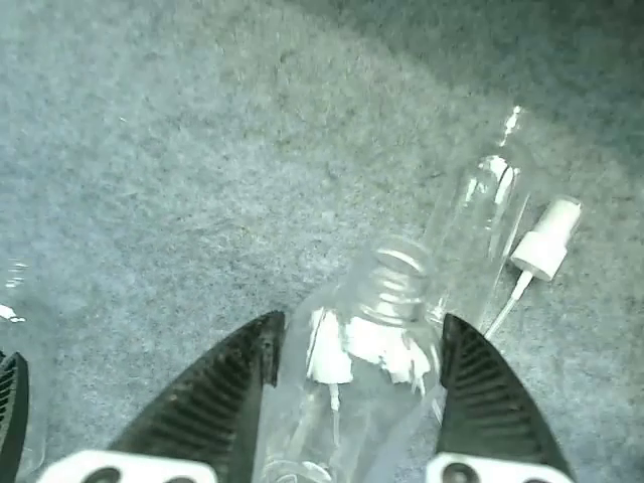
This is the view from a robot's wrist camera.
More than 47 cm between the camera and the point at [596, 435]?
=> No.
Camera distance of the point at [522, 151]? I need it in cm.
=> Measured from the camera, the point at [522, 151] is 24.8 cm away.
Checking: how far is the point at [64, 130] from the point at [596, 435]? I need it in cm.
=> The vector from the point at [64, 130] to the point at [596, 435] has a length of 33.9 cm.
